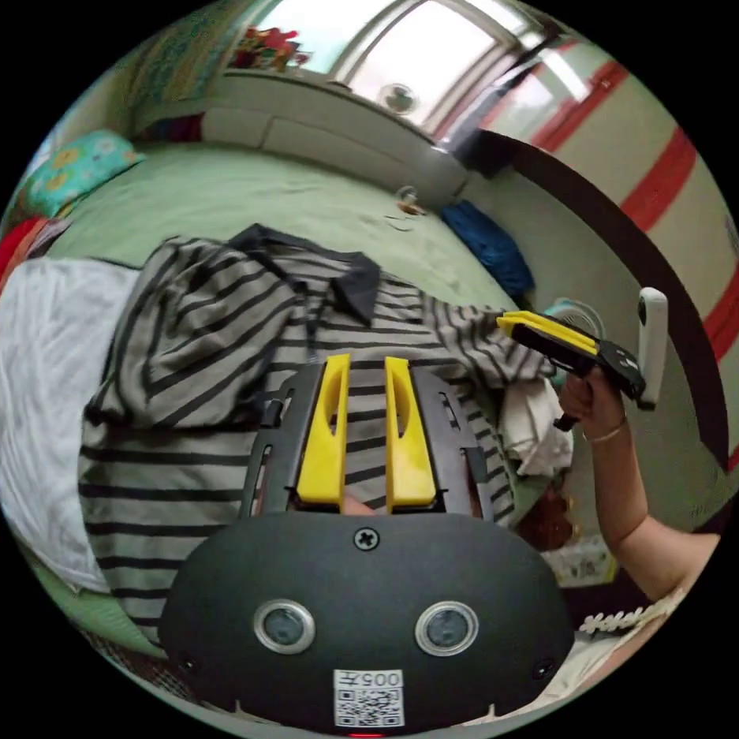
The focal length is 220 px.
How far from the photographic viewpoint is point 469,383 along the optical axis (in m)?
0.403

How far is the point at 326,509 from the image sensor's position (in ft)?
0.204

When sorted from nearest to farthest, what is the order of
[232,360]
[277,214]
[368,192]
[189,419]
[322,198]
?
1. [189,419]
2. [232,360]
3. [277,214]
4. [322,198]
5. [368,192]

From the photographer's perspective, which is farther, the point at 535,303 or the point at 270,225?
the point at 535,303

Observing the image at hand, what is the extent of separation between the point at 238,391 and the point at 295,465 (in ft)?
0.695

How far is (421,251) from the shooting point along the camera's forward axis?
77.4cm

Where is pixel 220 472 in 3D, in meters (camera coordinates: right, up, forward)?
(-0.164, -0.112, 0.195)

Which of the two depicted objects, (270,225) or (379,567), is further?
(270,225)

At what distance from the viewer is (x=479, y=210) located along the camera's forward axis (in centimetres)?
128.7

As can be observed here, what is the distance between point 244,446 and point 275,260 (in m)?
0.313

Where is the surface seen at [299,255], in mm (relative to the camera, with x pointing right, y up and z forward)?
(-140, 226, 395)

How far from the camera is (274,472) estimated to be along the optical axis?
66 mm

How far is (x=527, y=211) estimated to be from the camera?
109.1 centimetres

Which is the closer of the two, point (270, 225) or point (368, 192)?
point (270, 225)

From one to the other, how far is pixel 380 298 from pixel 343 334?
15.4 cm

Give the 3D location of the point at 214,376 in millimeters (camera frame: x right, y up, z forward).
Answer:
(-186, -8, 228)

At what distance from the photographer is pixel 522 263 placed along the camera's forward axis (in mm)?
1153

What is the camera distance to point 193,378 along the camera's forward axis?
0.209 meters

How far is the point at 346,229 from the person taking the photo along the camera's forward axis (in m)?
0.604

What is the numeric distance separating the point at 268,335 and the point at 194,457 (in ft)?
0.613

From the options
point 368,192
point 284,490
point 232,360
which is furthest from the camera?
point 368,192

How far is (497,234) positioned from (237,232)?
155.2 centimetres

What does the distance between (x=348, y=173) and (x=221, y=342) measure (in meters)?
1.536
